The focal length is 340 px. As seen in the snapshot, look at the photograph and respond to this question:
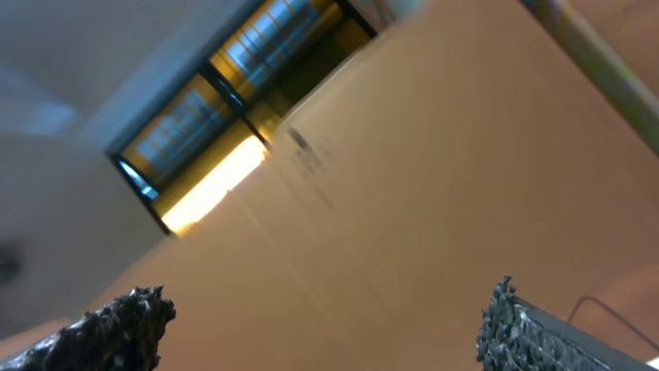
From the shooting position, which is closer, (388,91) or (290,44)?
(388,91)

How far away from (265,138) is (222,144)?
1.353ft

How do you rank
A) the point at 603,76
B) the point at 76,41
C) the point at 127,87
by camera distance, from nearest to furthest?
the point at 603,76 < the point at 76,41 < the point at 127,87

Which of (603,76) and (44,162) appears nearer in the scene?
(603,76)

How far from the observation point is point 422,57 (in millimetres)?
802

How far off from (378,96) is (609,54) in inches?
19.57

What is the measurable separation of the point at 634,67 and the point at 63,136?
11.214 feet

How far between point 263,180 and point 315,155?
16.1cm

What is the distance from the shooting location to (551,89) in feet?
2.43

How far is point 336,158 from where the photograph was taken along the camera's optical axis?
0.86 m

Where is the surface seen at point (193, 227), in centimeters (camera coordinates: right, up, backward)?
(-38.3, -12.3, -95.7)

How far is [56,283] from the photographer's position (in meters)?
3.17

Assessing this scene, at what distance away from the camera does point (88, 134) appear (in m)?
2.81

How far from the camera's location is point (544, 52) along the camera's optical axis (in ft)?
2.43

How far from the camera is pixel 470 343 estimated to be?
798mm

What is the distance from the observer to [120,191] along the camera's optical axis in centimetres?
307.6

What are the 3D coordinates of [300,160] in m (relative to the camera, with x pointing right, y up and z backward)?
(-0.069, 0.063, -0.877)

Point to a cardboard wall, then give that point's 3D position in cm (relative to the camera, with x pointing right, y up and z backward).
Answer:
(432, 175), at (25.6, 2.0, -80.4)
